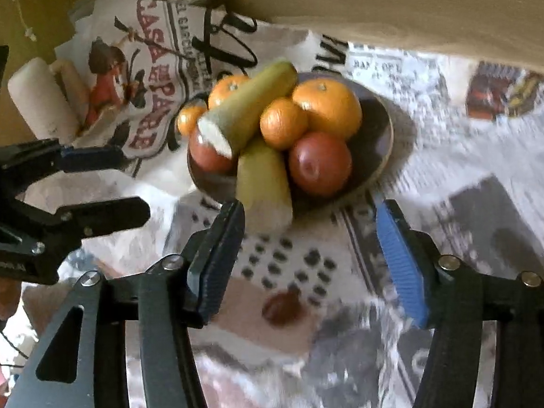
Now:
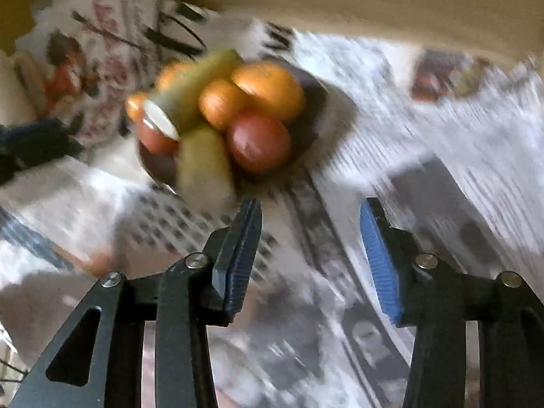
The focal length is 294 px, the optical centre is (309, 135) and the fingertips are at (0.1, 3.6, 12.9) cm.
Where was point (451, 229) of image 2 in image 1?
[507, 251]
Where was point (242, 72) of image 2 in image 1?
[297, 86]
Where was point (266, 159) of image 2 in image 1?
[326, 179]
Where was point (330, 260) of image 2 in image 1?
[388, 284]
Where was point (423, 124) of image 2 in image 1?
[480, 142]
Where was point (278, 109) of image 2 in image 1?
[336, 126]
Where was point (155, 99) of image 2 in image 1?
[208, 115]
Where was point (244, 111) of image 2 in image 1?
[303, 128]
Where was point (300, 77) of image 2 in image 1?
[357, 91]
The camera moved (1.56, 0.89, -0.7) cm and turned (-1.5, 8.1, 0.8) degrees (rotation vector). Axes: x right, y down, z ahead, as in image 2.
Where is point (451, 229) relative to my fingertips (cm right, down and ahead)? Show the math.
Same point in image 1: (507, 251)
Lens distortion: too large to triangulate
Depth by eye: about 19.7 cm
Right of the camera: about 10.9 cm
Down from the camera: about 7.2 cm
From the fingertips = (right, down, depth) - fingertips = (10.9, 7.2, 19.7) - (0.1, 3.6, 12.9) = (10.8, 3.6, 6.8) cm
Would the fingertips close on that exact spot? no
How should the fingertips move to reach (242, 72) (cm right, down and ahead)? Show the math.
Same point in image 1: (297, 86)
Lens distortion: too large to triangulate
Depth by eye: about 25.6 cm
Right of the camera: about -6.1 cm
Down from the camera: about -5.7 cm
From the fingertips = (right, down, depth) - fingertips = (-6.1, -5.7, 25.6) - (0.1, 3.6, 12.9) = (-6.2, -9.3, 12.7) cm
Would the fingertips close on that exact spot? no
